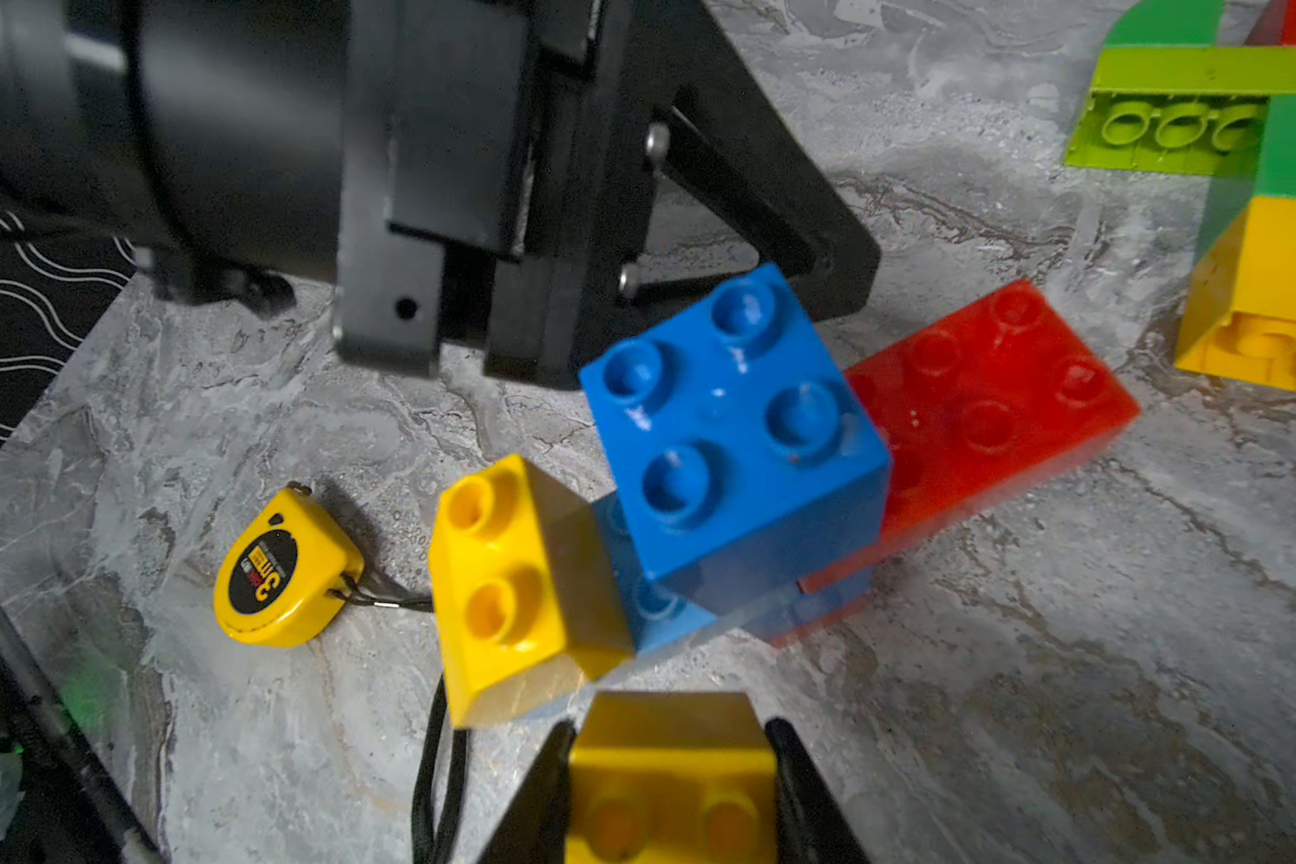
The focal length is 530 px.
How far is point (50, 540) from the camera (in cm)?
32.1
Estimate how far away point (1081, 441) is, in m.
0.092
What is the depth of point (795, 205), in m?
0.110
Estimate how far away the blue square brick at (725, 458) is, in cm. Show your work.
Real size ≈ 3.4 cm
Edges: (624, 517), (850, 387)
Size in pixels = sqrt((850 - 624)^2 + (517 - 387)^2) = 261 px
Depth = focal length * real size / size in pixels = 530 * 3.4 / 261 = 6.9 cm
